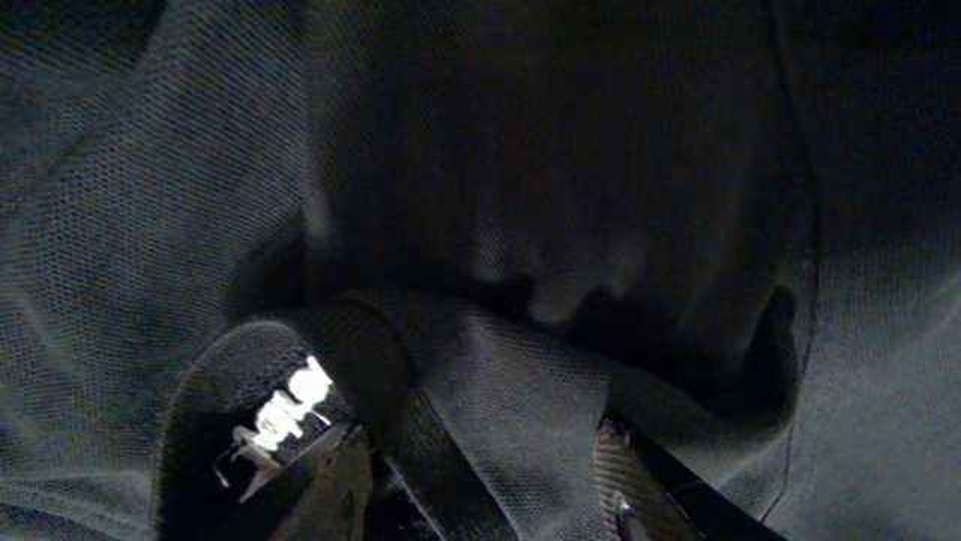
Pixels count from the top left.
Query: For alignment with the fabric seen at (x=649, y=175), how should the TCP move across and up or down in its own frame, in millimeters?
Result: Right: 31 mm; up: 48 mm.
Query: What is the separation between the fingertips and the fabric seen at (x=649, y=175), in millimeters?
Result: 61 mm.
